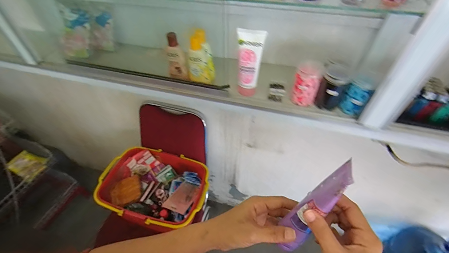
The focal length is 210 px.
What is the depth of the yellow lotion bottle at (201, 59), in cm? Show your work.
Edges: (198, 28), (203, 83)
True size ≈ 13.0 cm
Apparent size = sqrt((203 - 198)^2 + (83 - 28)^2) = 55 px
Depth = focal length * true size / apparent size = 210 * 13.0 / 55 = 49.6 cm
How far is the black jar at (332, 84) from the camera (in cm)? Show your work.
Edges: (340, 65), (322, 109)
True size ≈ 10.5 cm
Apparent size = sqrt((340 - 322)^2 + (109 - 65)^2) = 48 px
Depth = focal length * true size / apparent size = 210 * 10.5 / 48 = 45.9 cm
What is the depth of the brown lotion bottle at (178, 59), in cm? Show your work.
Edges: (173, 32), (179, 79)
True size ≈ 11.3 cm
Apparent size = sqrt((179 - 173)^2 + (79 - 32)^2) = 47 px
Depth = focal length * true size / apparent size = 210 * 11.3 / 47 = 50.5 cm
